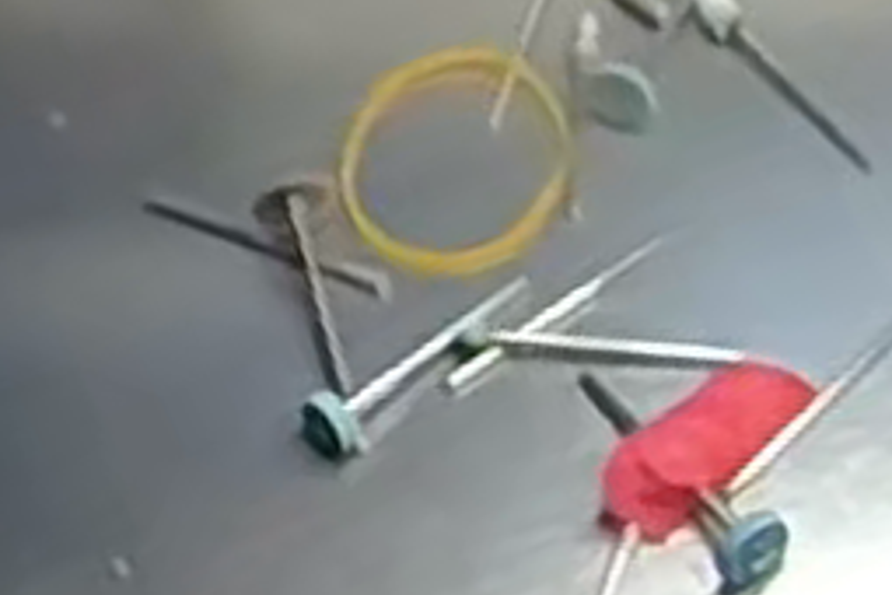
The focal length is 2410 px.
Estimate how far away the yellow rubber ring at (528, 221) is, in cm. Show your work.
Opposite edges: (334, 164), (577, 163)
True span: about 4.1 cm
Span in the image = sqrt((577 - 334)^2 + (164 - 163)^2) = 243 px
Distance from the camera = focal length * true span / span in the image = 2410 * 4.1 / 243 = 40.7 cm
